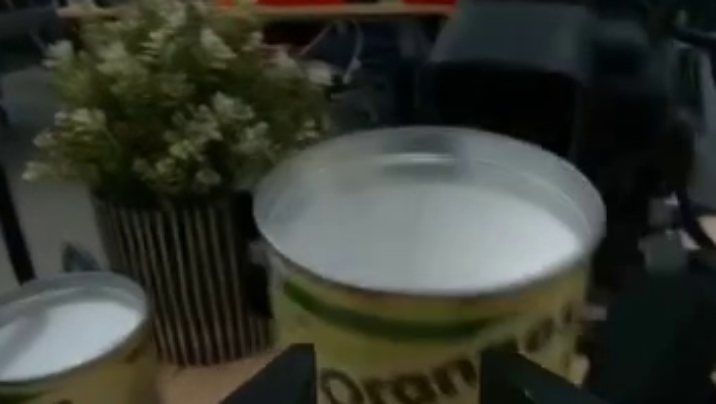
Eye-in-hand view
- Is the can at (51,350) to the gripper's left or to its right?
- Left
- How much reach is still needed along the approach axis to get level with the can at (51,350)? (in cm)
- 9.7 centimeters
